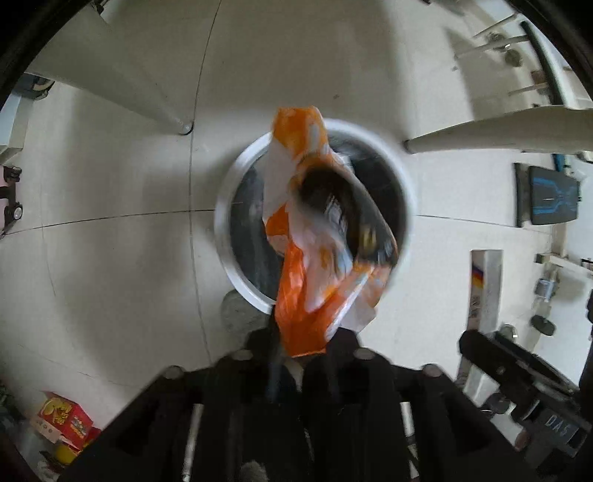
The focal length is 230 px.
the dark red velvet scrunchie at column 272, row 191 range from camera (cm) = not in frame
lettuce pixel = not visible
